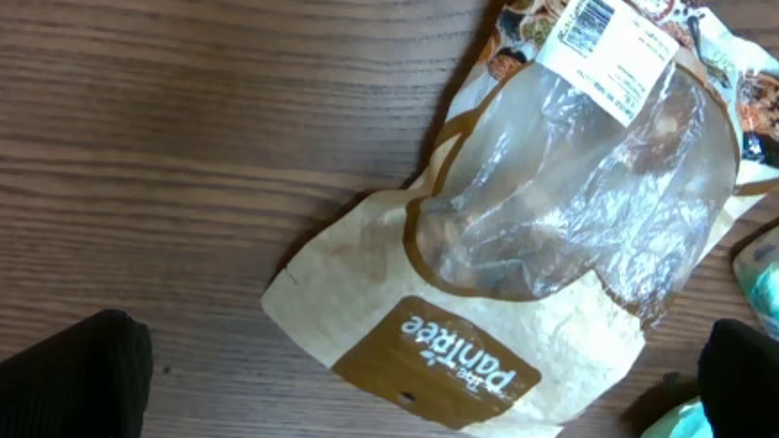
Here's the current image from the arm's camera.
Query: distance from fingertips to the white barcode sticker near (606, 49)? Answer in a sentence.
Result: The white barcode sticker near (606, 49) sits 16.0 cm from the gripper's fingertips.
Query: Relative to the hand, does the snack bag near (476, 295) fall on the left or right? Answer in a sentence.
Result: From the hand's current position, the snack bag near (476, 295) is to the right.
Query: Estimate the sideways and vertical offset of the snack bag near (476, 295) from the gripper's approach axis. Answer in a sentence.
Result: The sideways and vertical offset from the gripper's axis to the snack bag near (476, 295) is 2.2 cm right and 8.0 cm down.
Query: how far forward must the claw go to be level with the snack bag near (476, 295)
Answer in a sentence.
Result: The along-axis distance from the fingertips to the snack bag near (476, 295) works out to 10.4 cm.
